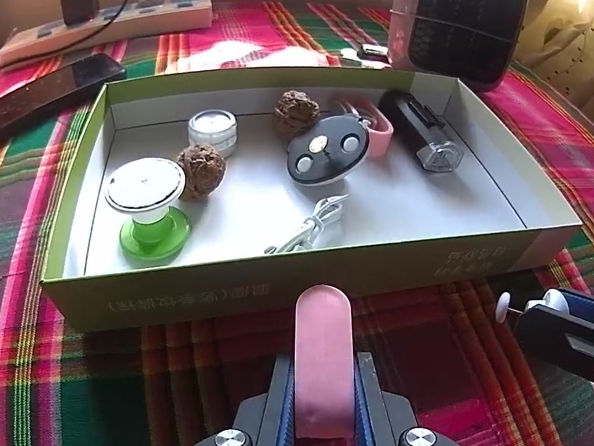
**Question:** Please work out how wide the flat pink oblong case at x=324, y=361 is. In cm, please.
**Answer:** 1.8 cm

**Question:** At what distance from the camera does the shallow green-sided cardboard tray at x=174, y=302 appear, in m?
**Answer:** 0.129 m

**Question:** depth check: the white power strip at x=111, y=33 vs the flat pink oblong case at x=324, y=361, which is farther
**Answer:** the white power strip

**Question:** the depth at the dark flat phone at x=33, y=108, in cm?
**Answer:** 20.3 cm

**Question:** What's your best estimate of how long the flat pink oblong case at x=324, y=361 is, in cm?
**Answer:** 4.8 cm

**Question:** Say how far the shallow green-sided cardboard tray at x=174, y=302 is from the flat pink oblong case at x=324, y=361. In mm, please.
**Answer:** 59 mm

